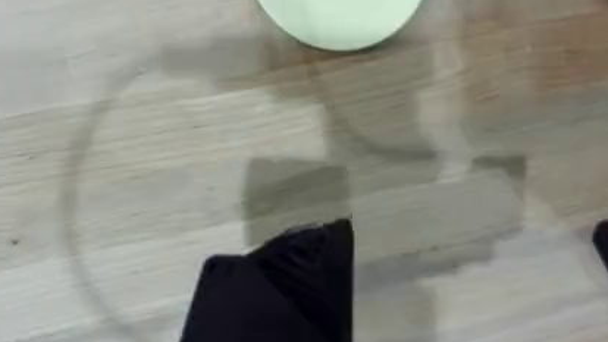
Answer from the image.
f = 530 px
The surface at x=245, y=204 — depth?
357 mm.
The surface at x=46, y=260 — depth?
357 mm.
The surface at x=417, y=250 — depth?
365 mm.
